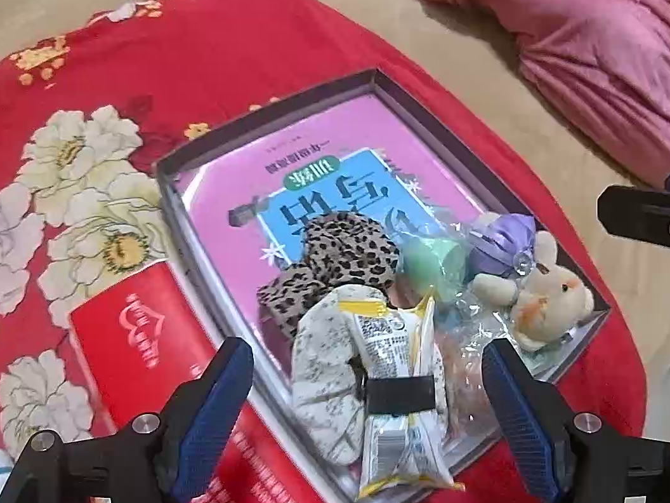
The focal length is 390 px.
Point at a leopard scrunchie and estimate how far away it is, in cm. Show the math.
Position in the image: (344, 244)
Endpoints: (258, 304), (392, 239)
Span in the image = sqrt((392 - 258)**2 + (304 - 239)**2) = 149 px
Actual span ~ 9.3 cm
Distance from the camera = focal length * actual span / span in the image = 390 * 9.3 / 149 = 24.3 cm
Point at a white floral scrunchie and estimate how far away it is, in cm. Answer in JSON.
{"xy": [318, 365], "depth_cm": 19.4}
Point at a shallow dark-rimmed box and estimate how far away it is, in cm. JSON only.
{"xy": [379, 77], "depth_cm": 35.5}
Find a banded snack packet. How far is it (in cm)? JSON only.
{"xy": [401, 397], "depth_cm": 18.6}
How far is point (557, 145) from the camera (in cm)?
38.2
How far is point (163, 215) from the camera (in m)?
0.289
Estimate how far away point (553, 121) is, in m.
0.399
